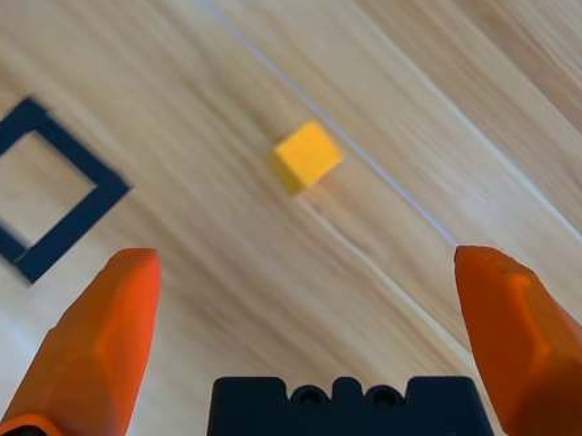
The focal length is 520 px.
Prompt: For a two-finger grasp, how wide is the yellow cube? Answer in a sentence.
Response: The breadth of the yellow cube is about 0.05 metres.

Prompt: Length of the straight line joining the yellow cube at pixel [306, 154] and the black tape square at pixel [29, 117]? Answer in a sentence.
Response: Taking depth into account, the yellow cube at pixel [306, 154] and the black tape square at pixel [29, 117] are 0.21 metres apart.

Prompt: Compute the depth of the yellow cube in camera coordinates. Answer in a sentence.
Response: The depth at the yellow cube is 0.39 metres.

